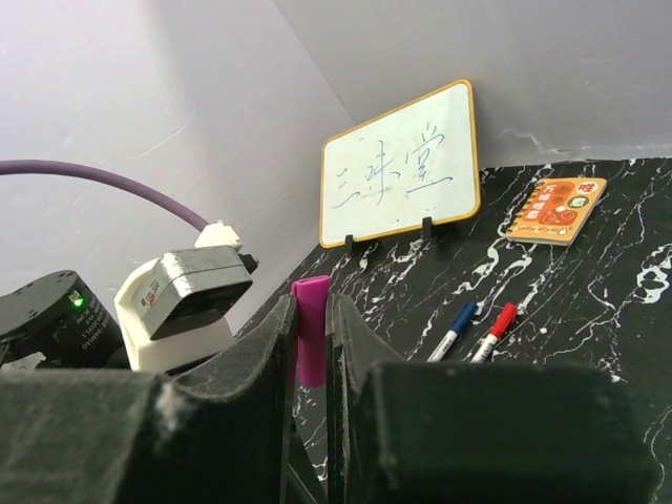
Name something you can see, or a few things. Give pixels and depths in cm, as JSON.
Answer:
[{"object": "purple cap", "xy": [309, 352], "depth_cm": 14.8}]

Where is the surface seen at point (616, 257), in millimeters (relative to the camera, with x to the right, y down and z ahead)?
(272, 2, 397)

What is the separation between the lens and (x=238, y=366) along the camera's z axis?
8.0 cm

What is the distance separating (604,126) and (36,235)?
795 mm

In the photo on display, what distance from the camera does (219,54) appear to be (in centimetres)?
70.8

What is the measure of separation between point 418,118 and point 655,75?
296 mm

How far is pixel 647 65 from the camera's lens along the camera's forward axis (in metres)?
0.426

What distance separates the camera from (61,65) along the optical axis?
0.598m

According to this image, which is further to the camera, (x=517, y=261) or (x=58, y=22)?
(x=58, y=22)

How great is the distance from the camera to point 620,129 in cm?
49.0

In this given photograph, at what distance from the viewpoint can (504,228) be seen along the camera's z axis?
20.67 inches

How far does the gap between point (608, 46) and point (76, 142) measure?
0.713 m

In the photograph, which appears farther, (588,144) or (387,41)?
(387,41)

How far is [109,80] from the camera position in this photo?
63.2 cm

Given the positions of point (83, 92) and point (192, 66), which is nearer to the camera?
point (83, 92)

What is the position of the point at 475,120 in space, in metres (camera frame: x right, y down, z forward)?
(0.192, -0.188, 0.570)

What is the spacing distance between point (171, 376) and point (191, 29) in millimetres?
670

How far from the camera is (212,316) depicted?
8.16 inches
